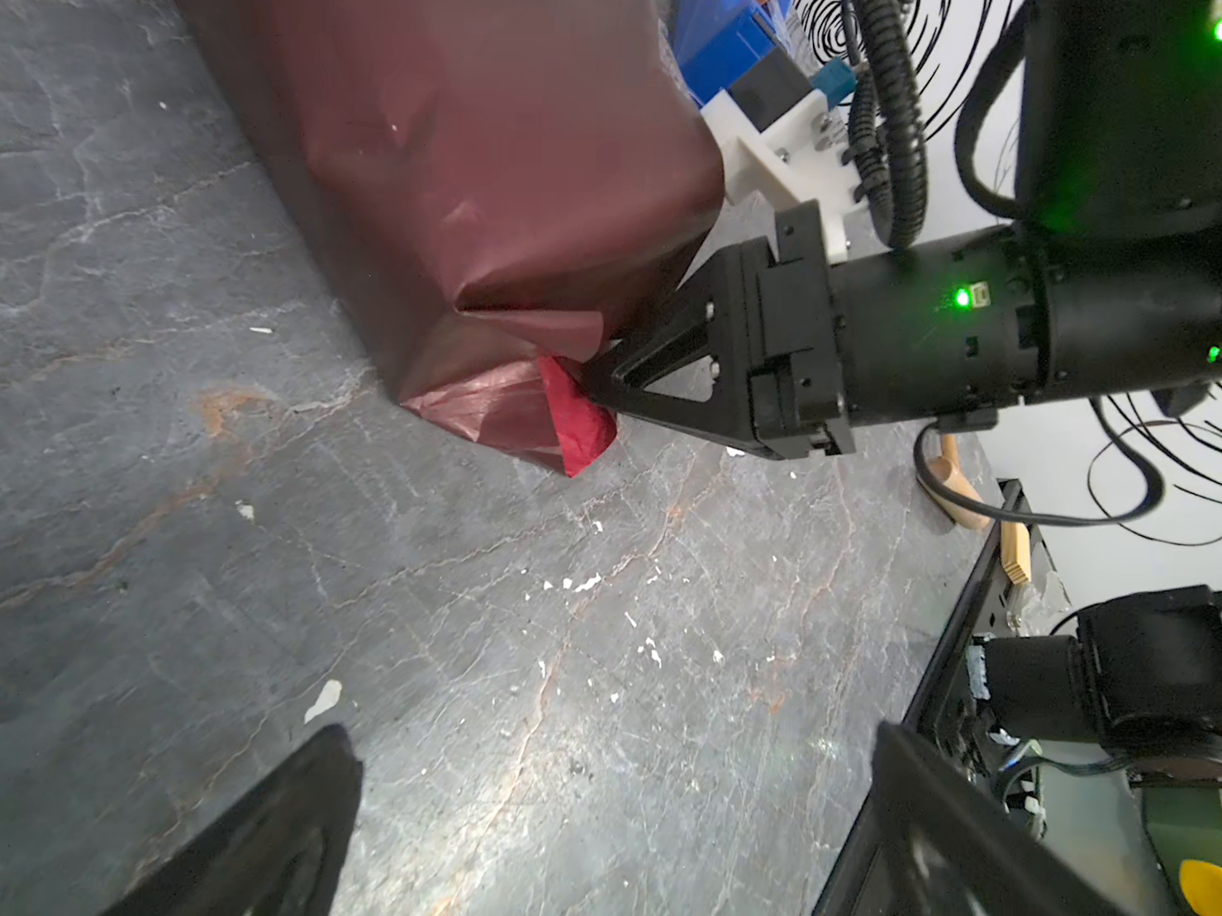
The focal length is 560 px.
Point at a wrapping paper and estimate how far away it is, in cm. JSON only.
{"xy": [482, 140], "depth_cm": 15.6}
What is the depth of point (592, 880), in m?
0.190
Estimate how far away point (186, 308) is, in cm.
16.0
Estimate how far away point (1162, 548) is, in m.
0.565
